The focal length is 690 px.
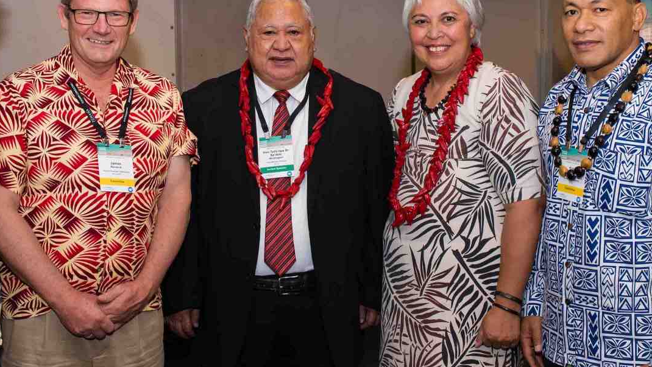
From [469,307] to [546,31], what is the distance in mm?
4938

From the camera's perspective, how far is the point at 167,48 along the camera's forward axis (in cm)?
463

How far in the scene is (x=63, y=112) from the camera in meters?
1.96

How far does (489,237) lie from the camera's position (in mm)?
2171

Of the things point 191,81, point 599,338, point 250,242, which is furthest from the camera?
point 191,81

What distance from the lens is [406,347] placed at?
2.26 metres

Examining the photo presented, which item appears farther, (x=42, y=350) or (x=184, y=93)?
(x=184, y=93)

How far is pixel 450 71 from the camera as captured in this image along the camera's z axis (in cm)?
229

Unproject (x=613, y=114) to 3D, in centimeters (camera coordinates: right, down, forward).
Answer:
(76, -18, 190)

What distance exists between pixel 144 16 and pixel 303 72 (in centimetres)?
249

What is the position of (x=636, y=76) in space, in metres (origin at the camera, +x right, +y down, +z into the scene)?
(0.82, -0.28, 1.91)

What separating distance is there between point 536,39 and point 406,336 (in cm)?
488

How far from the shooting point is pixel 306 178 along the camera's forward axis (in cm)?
234

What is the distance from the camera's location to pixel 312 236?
2.29 meters

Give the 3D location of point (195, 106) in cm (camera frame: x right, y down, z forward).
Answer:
(-46, -28, 243)

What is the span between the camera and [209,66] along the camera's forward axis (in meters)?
4.76

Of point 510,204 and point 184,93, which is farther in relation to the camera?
point 184,93

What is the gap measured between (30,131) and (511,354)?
160cm

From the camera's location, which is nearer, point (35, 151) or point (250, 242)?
point (35, 151)

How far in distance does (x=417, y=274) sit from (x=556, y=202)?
48 centimetres

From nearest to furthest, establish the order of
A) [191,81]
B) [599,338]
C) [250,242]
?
[599,338] < [250,242] < [191,81]

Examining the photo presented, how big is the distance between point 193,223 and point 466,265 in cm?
92

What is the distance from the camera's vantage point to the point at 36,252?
189 cm
